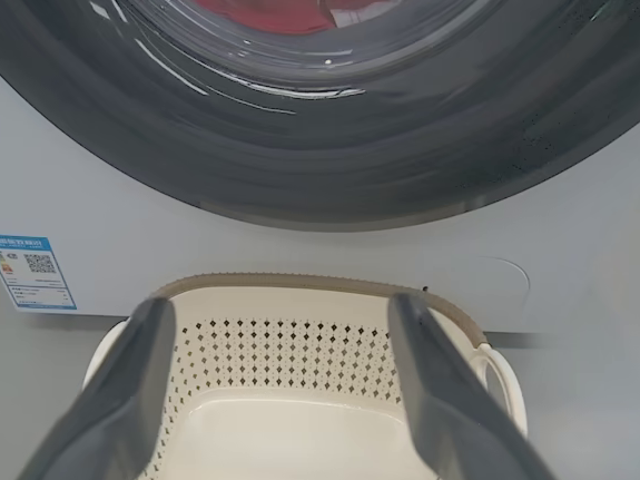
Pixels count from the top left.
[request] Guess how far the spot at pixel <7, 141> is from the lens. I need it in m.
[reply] 0.378 m
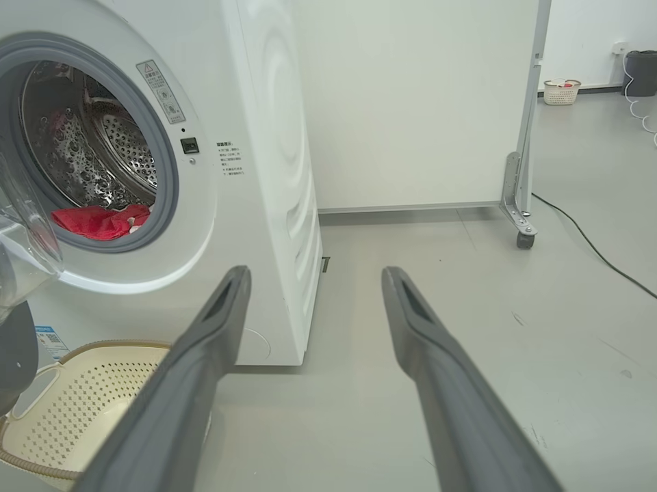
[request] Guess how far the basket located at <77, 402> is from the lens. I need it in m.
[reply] 0.533 m
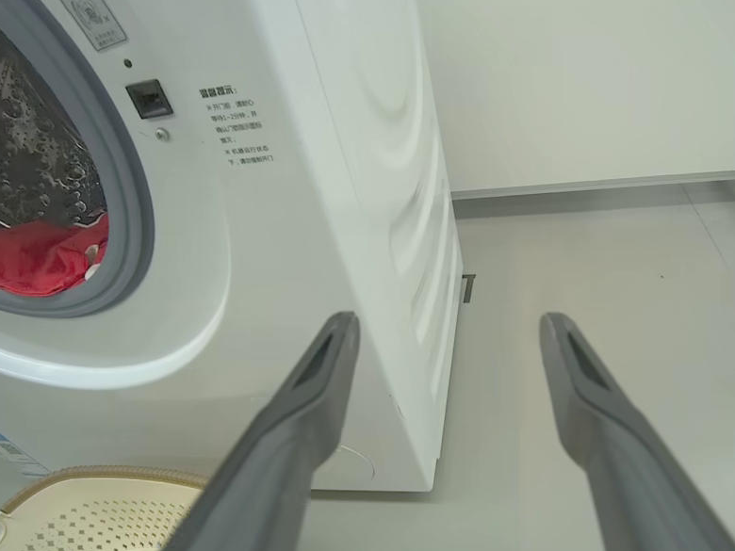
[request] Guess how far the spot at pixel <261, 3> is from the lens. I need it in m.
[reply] 0.225 m
